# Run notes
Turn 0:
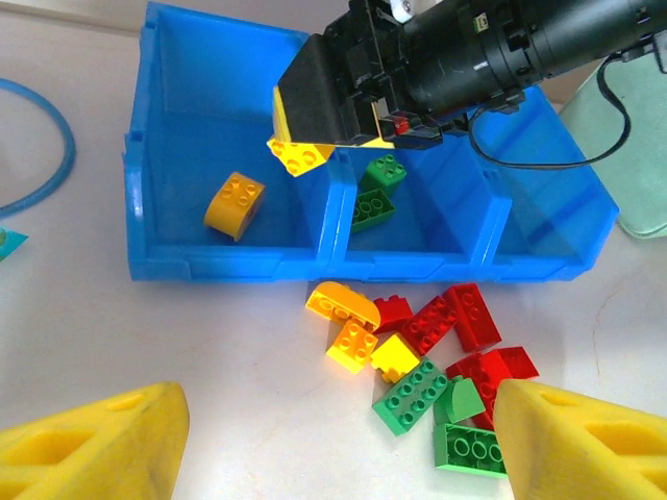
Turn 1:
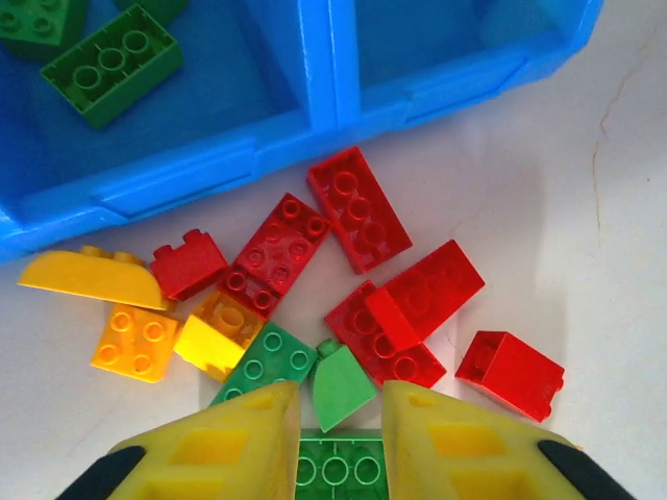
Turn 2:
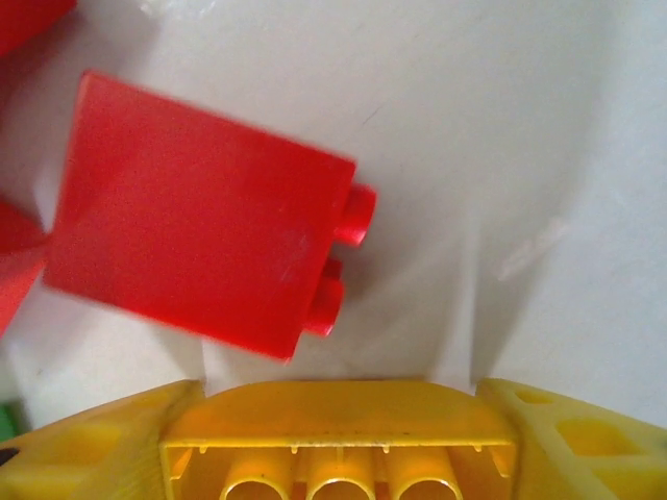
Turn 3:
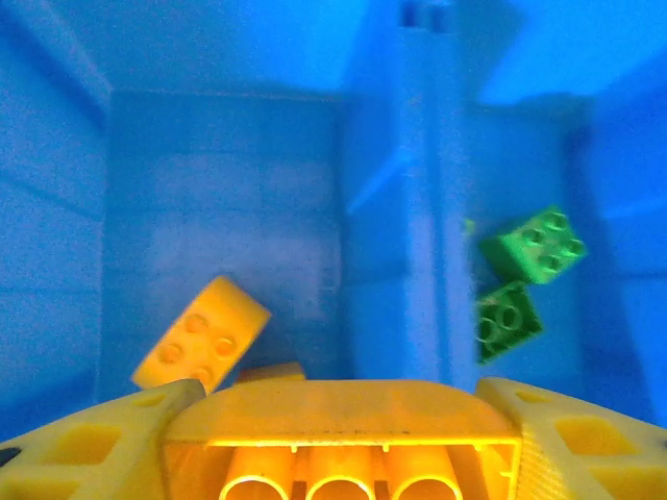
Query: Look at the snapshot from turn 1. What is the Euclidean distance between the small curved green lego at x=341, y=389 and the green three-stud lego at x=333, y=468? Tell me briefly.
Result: Around 1.6 in.
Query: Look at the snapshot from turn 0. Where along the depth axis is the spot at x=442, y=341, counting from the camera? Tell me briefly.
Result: Roughly 15.7 in.
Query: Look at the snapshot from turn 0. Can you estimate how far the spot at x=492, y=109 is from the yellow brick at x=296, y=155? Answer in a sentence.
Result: I get 4.9 in.
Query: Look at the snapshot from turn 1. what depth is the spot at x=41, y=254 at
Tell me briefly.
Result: Roughly 7.3 in.
